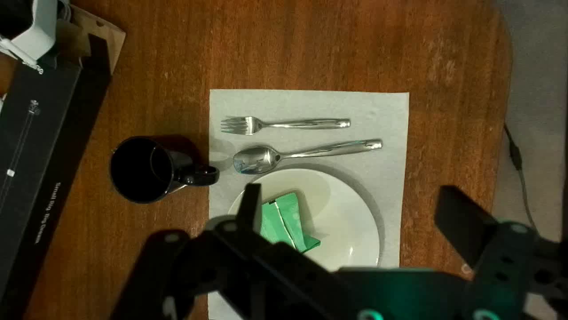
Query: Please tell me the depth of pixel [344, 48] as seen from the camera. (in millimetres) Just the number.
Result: 446
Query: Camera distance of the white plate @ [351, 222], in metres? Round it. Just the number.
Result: 0.46
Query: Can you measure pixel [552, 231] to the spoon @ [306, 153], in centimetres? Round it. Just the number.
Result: 119
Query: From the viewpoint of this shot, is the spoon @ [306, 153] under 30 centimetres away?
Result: no
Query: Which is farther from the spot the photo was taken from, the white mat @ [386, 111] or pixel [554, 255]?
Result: white mat @ [386, 111]
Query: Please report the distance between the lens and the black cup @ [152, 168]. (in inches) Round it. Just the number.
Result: 19
